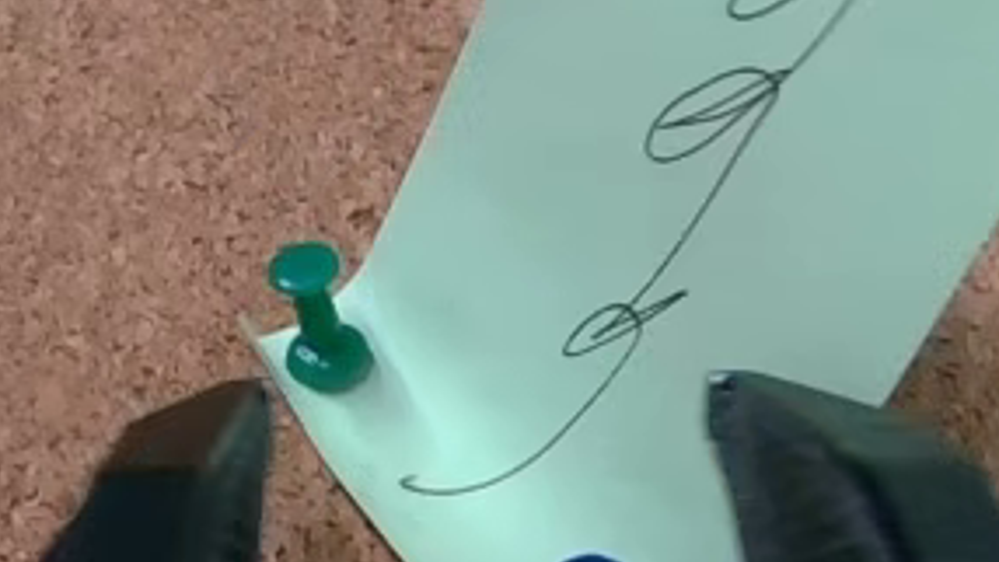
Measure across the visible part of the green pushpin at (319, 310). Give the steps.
Physical size ≈ 1.5 cm
Edges: (306, 243), (336, 391)
Size in pixels = √((336 − 306)² + (391 − 243)²) = 151 px
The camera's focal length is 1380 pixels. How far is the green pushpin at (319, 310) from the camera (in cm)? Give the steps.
Distance = focal length × physical size / size in pixels = 1380 × 1.5 / 151 = 13.7 cm
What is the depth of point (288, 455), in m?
0.13
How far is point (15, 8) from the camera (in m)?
0.18
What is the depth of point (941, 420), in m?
0.12
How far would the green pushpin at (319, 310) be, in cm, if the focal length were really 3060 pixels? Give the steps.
Distance = focal length × physical size / size in pixels = 3060 × 1.5 / 151 = 30.4 cm
